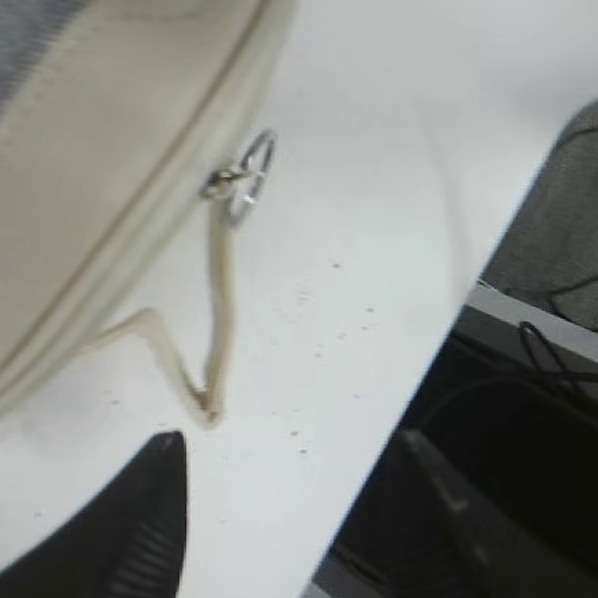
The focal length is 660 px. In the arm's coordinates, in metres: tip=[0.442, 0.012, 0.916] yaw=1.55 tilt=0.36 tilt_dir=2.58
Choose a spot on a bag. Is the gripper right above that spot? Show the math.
Bag: pixel (30, 142)
Going straight down, the gripper lands at: (207, 355)
Offset right in the picture ≈ -0.046 m
Offset up in the picture ≈ 0.061 m
Picture right, in the arm's axes = (cos(yaw), sin(yaw)) = (cos(1.55), sin(1.55)) = (0.021, 1.000)
Picture up, in the arm's axes = (-sin(yaw), cos(yaw)) = (-1.000, 0.021)
Move = offset right * picture right + offset up * picture up = -0.046 * (0.021, 1.000) + 0.061 * (-1.000, 0.021) = (-0.062, -0.045) m
Target = tip + move = (0.442, 0.012) + (-0.062, -0.045) = (0.380, -0.033) m
Length of the move = sqrt((-0.062)^2 + (-0.045)^2) = 0.077 m
Lined up (within 0.02 m)? 0.077 >= 0.02, so no
